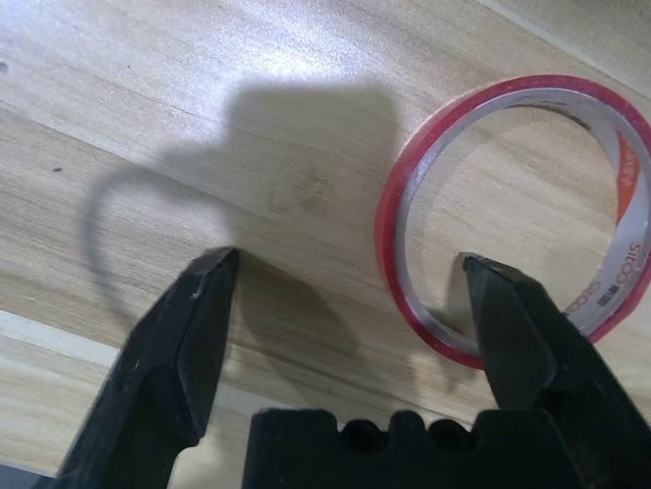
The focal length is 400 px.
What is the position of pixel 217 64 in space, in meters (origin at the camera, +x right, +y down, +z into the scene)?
(-0.028, -0.050, 0.111)

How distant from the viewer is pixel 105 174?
0.114 m

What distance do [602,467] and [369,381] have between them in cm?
7.6

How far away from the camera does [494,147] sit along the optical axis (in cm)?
12.5

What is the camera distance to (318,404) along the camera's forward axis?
0.448 ft

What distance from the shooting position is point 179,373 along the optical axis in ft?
0.244

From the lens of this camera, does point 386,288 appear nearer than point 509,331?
No

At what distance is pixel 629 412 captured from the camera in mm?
67

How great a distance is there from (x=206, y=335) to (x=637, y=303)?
13.2cm

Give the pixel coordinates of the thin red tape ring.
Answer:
[513,215]

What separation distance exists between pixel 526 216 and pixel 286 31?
0.095 metres

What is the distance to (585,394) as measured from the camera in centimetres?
7.3

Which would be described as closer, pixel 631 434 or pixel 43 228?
pixel 631 434

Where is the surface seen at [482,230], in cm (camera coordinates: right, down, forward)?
(5.5, -0.5, 13.1)

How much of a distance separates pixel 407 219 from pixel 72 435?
0.127 metres

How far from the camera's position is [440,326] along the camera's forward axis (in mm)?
133

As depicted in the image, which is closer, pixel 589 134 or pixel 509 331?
pixel 509 331

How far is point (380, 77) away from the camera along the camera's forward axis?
11.7 centimetres
